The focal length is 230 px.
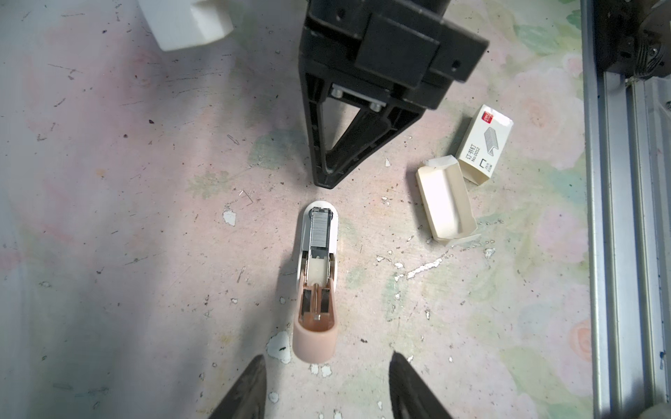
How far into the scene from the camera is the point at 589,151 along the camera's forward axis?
0.215m

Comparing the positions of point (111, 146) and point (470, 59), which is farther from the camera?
point (111, 146)

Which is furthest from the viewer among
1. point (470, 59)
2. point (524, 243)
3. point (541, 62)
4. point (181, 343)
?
point (541, 62)

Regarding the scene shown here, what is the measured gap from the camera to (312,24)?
0.293 feet

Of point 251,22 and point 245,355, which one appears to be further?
point 251,22

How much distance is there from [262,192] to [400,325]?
14.6 cm

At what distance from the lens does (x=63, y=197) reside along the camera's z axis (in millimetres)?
180

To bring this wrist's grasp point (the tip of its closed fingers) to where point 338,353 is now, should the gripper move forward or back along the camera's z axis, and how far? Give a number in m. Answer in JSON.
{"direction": "forward", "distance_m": 0.081}

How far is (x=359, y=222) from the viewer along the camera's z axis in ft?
0.629

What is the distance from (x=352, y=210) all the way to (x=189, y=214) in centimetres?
12.8

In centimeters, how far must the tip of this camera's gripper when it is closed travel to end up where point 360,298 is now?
9.2

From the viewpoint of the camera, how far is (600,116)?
0.221 meters

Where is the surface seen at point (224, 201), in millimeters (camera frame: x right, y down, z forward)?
(-81, -20, 187)

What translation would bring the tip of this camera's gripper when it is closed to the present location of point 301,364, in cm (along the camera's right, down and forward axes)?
(-1.7, 4.2, 7.9)

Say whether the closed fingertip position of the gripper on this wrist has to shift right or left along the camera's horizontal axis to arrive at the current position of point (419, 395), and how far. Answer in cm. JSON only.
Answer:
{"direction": "right", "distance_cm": 2.8}

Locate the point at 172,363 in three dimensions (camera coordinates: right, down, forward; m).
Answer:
(-0.110, 0.090, 0.168)

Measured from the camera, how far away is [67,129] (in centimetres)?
18.8

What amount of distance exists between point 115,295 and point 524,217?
331mm

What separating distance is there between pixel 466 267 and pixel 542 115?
0.516 feet

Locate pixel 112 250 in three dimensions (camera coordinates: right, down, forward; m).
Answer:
(-0.161, 0.015, 0.176)

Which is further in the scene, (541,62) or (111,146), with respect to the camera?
(541,62)

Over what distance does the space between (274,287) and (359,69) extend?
143 millimetres

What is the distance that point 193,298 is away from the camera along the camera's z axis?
17.5cm

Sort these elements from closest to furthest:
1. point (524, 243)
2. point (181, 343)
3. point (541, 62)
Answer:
point (181, 343), point (524, 243), point (541, 62)

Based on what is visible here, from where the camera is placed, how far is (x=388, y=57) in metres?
0.085

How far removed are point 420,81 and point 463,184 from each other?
0.123m

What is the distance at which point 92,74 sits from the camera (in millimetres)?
196
